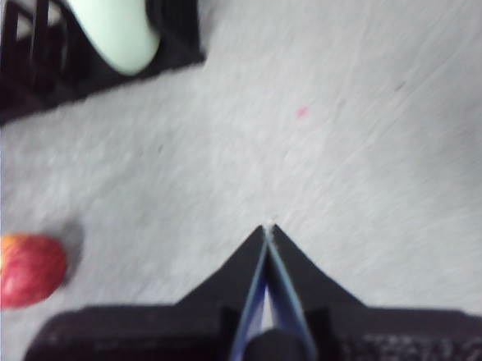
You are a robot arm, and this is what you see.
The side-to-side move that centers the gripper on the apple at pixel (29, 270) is 229mm to the left.
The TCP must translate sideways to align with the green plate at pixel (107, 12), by 123mm to the left.
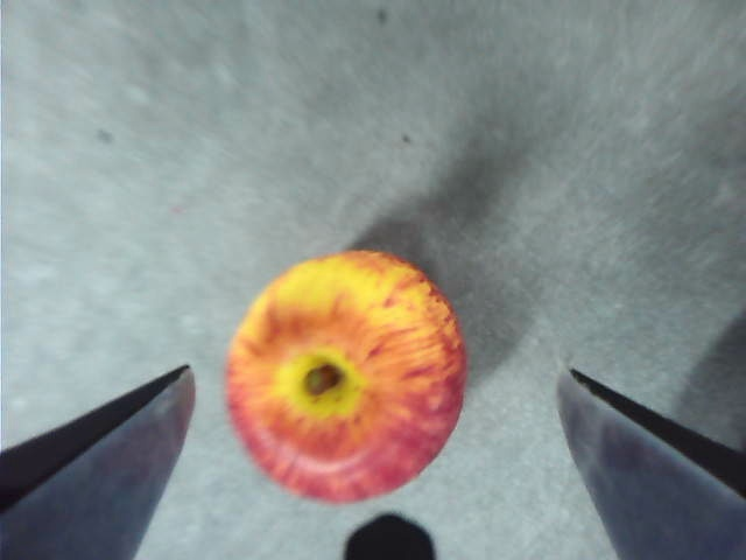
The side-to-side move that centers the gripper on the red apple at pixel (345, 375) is 10mm to the left.
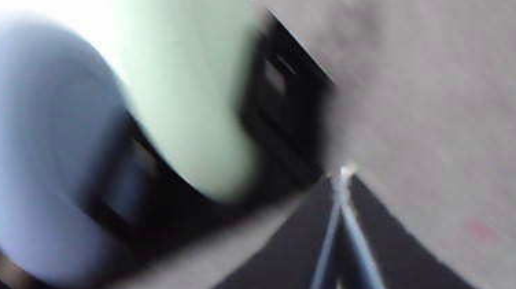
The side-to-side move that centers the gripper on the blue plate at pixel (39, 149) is 209mm to the left.
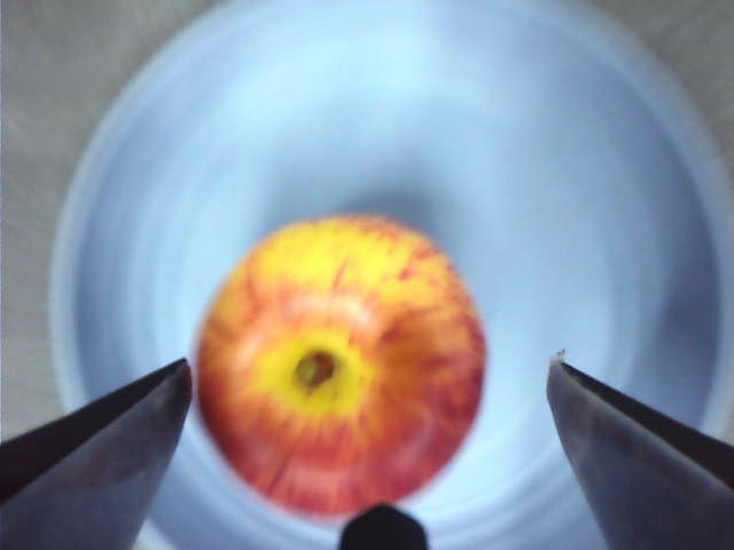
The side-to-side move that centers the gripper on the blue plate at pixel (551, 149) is 59mm to the right.
